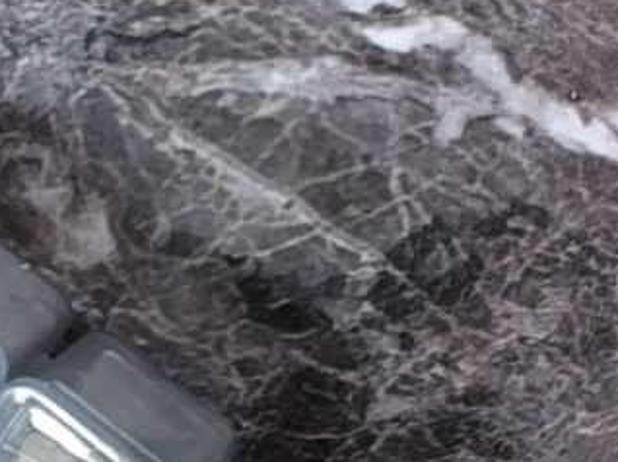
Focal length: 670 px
camera to the spot at pixel column 195, row 146 distance pls
Measure in meters. Reply in plain English.
From the lens, the spot at pixel column 195, row 146 is about 0.081 m away.
The spot at pixel column 407, row 96 is how far from the camera? Measure in meters. Reply in plain English.
Looking through the camera, the spot at pixel column 407, row 96 is about 0.078 m away.
the depth at the spot at pixel column 300, row 402? Measure in meters. Reply in plain English.
From the viewpoint of this photo, the spot at pixel column 300, row 402 is 0.088 m away.
How far off is the spot at pixel column 144, row 32 from whoever took this picture? Measure in meters. Reply in plain English.
The camera sees the spot at pixel column 144, row 32 at a depth of 0.079 m.
the depth at the spot at pixel column 214, row 319? Measure in meters. Reply in plain English.
The camera sees the spot at pixel column 214, row 319 at a depth of 0.086 m.
